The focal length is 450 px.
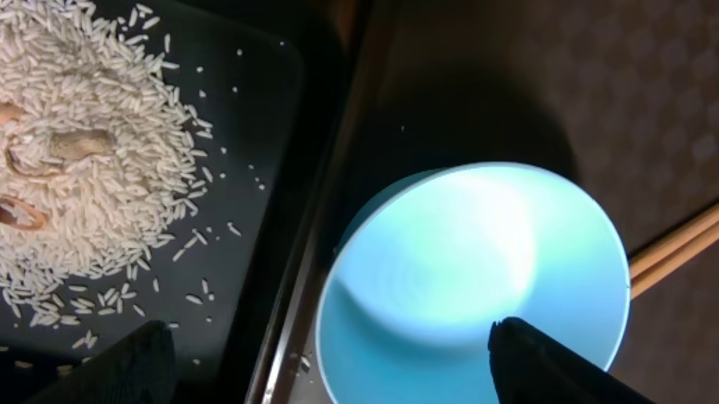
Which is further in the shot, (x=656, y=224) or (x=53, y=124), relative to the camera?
(x=656, y=224)

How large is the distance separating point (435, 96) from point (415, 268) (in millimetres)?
76

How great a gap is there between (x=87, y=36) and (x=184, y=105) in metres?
0.042

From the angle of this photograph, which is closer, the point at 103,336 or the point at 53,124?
the point at 53,124

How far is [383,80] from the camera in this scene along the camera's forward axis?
185mm

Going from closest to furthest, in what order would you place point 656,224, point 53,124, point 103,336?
point 53,124, point 103,336, point 656,224

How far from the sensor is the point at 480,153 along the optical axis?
0.661 ft

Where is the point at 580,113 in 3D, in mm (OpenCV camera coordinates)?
(98, -40, 207)

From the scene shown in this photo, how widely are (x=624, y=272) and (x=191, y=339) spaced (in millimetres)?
176

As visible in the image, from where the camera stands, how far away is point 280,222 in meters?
0.192

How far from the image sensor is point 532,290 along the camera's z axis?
21.4cm

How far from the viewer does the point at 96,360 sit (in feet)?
0.247

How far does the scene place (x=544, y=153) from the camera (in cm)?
20.8

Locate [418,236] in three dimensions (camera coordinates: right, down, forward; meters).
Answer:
(0.026, 0.015, 0.203)

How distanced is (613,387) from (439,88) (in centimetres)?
14.5

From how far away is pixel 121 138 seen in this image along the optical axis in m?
0.162

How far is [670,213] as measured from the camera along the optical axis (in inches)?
9.08

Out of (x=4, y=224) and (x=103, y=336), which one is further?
(x=103, y=336)

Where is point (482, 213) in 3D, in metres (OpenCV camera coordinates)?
(0.054, 0.005, 0.204)

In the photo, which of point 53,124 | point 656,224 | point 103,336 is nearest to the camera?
point 53,124

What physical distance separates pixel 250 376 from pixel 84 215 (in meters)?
0.102

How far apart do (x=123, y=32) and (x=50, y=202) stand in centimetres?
6.9

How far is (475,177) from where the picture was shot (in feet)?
0.640
